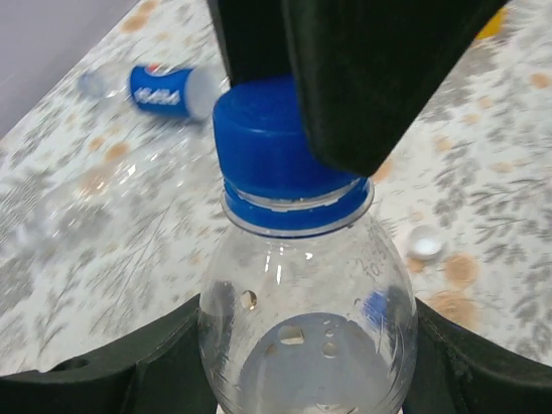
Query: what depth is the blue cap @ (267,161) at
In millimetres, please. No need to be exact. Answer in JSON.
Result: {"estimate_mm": 67}
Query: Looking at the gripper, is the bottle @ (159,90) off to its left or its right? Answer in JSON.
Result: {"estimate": "left"}
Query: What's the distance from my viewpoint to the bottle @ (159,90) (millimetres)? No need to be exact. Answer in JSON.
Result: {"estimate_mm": 431}
